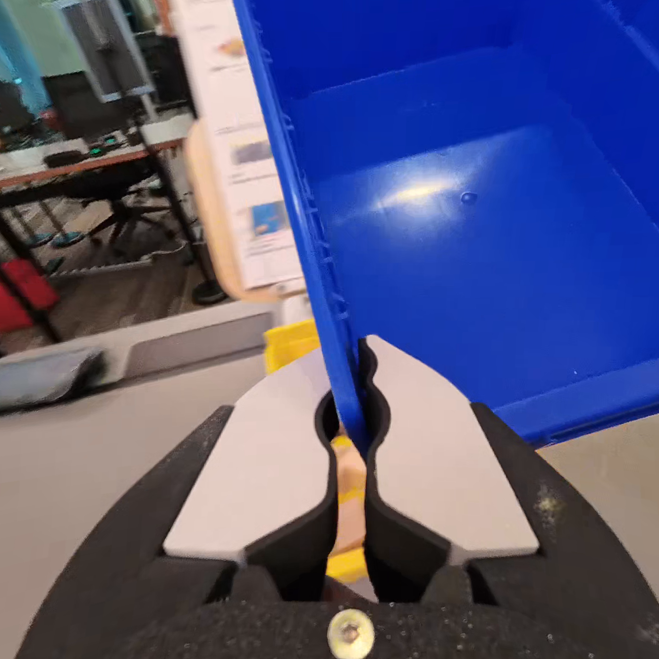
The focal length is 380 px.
depth at the yellow box @ 291,342:
0.509 m.
the grey counter @ 51,531 z distance from camera:
0.440 m.
range the spot at 637,601 to the grey counter @ 51,531:
0.569 m.
the spot at 639,475 range from camera:
0.355 m.
